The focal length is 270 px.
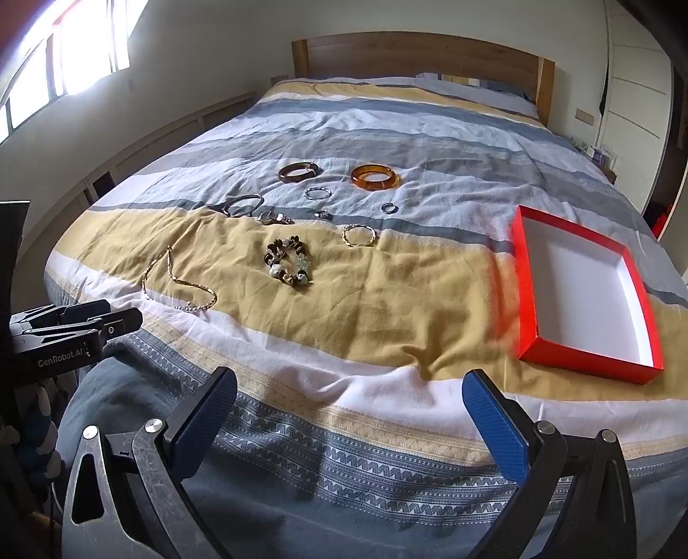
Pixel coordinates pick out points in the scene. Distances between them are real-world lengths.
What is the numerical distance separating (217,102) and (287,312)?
2069mm

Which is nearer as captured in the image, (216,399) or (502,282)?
(216,399)

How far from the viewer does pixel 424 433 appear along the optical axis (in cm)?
15.7

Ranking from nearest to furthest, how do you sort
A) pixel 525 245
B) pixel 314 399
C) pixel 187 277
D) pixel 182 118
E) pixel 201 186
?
pixel 314 399
pixel 525 245
pixel 187 277
pixel 201 186
pixel 182 118

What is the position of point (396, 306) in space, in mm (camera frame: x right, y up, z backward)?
(42, -12, -238)

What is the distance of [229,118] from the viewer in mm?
1585

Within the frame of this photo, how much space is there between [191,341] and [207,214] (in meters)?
0.242

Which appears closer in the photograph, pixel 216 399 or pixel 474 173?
pixel 216 399

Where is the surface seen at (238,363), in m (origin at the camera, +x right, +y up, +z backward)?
(-0.087, -0.055, -0.190)

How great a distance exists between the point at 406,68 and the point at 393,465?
1.975 meters

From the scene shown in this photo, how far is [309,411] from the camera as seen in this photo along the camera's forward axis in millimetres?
177

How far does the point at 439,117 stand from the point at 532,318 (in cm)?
88.4

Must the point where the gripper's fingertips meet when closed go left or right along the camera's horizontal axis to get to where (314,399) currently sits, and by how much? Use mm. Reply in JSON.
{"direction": "left", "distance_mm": 27}

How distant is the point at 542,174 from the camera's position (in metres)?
0.433

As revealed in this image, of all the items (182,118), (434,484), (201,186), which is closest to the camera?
(434,484)

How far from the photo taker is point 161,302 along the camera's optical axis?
0.253 metres

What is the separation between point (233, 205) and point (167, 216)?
0.452 feet

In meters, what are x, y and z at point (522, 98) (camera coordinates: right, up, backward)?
(1.025, 1.158, -1.003)

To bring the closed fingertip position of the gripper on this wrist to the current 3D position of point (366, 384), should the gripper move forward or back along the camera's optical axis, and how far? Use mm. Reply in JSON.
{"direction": "forward", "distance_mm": 56}

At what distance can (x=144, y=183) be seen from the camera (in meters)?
0.541

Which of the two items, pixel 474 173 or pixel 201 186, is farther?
pixel 201 186

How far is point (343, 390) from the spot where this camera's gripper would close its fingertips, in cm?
6.6

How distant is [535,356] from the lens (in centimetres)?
18.0

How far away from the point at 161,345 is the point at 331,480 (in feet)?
0.590

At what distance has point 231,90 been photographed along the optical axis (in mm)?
1468

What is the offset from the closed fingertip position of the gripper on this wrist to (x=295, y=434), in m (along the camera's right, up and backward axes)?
(-0.039, -0.063, -0.035)

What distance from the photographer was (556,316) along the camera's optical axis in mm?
218
